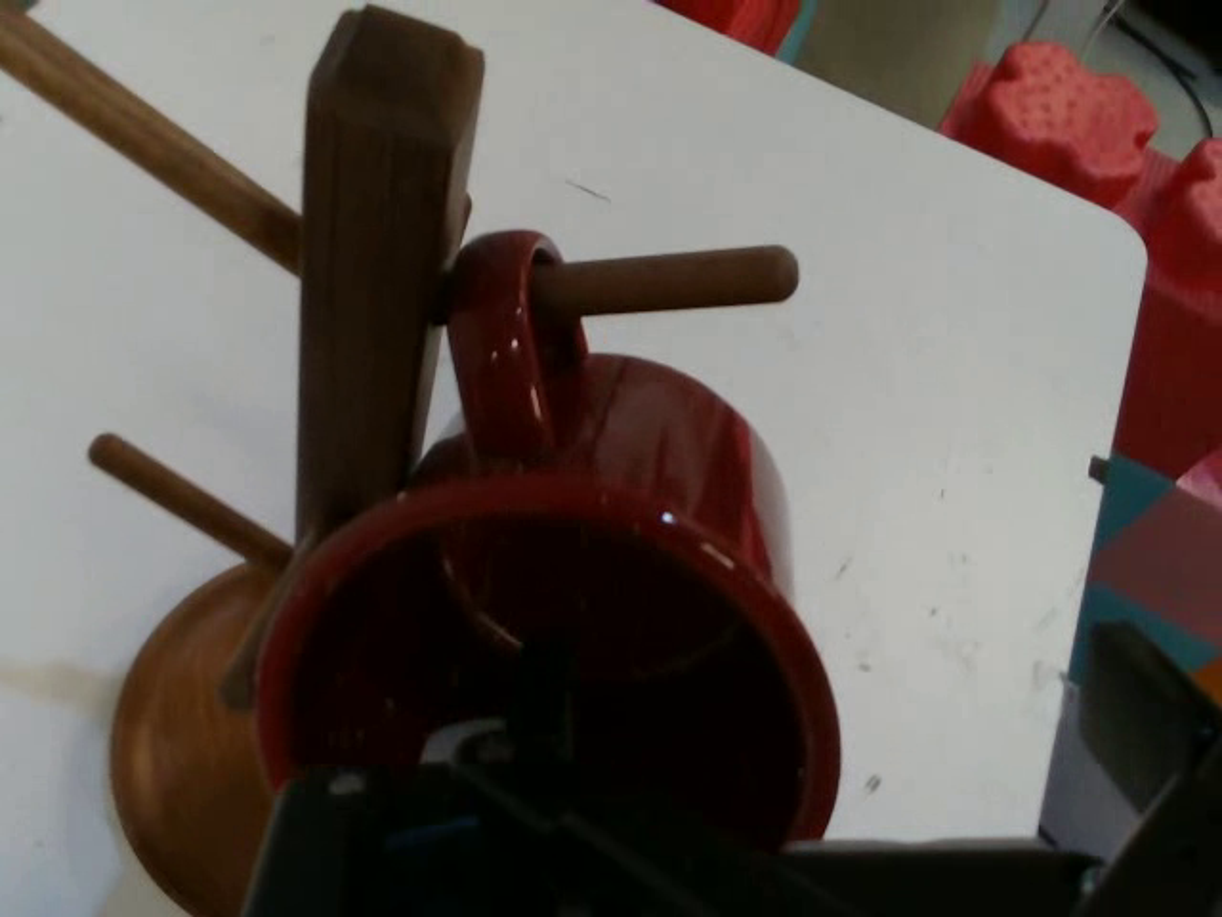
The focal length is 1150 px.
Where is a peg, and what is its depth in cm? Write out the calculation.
Location: (661, 281)
Edge pixels: (535, 293), (800, 272)
Size in pixels = √((800 - 535)² + (293 - 272)²) = 266 px
Physical size ≈ 4.3 cm
Depth = focal length · physical size / size in pixels = 1150 · 4.3 / 266 = 18.6 cm
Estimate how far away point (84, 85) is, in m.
0.179
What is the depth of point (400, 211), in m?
0.173
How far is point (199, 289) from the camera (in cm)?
52.2
